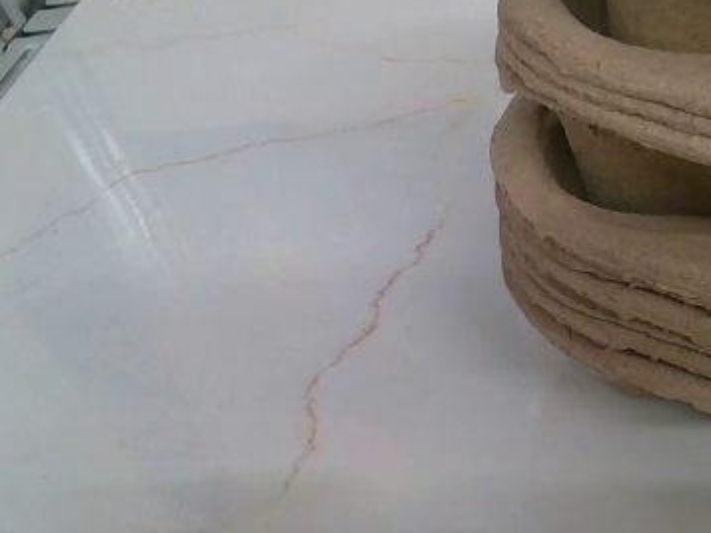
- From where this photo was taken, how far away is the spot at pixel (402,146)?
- 277 millimeters
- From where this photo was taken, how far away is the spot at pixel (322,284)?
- 236 millimeters
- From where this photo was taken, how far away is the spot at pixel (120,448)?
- 210 millimeters
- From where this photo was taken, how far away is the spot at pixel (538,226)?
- 134 millimeters
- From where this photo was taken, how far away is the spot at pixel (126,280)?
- 258 millimeters
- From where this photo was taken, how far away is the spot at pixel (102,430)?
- 215 millimeters
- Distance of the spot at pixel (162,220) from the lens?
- 277 millimeters
